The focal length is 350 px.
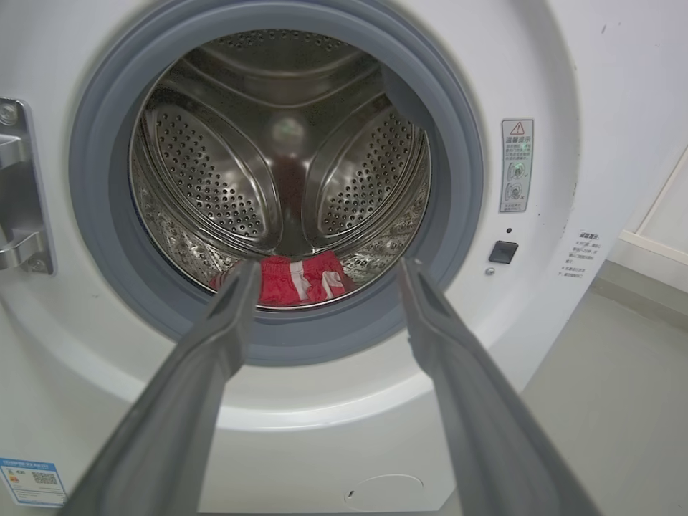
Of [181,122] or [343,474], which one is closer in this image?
[343,474]

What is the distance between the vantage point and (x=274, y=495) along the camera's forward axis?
0.480m

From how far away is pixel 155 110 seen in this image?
583 millimetres

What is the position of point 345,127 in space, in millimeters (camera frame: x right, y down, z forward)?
(2, -236, 635)

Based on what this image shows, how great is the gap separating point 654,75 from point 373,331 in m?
0.315

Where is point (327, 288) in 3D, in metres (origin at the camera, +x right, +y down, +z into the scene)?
(-0.023, 0.043, 0.496)

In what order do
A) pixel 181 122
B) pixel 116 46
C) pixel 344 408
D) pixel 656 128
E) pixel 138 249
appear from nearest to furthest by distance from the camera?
pixel 116 46, pixel 656 128, pixel 138 249, pixel 344 408, pixel 181 122

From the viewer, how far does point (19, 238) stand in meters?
0.263

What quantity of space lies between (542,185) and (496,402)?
300 millimetres

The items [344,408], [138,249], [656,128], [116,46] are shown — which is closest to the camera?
[116,46]

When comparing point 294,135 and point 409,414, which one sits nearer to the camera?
point 409,414

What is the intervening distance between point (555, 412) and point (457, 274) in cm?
71.1

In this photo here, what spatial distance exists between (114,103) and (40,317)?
0.210 meters

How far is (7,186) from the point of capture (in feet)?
0.822

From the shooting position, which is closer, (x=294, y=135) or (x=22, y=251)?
(x=22, y=251)

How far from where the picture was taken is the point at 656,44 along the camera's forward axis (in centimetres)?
24.3

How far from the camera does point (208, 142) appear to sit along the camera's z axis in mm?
622

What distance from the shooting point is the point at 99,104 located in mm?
238

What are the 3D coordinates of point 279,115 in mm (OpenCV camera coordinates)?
(-114, -250, 607)

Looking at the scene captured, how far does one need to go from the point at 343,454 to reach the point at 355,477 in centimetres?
6.2

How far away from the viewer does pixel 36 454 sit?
0.386 meters

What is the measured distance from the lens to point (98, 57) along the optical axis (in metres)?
0.224

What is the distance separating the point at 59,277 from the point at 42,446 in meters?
0.228
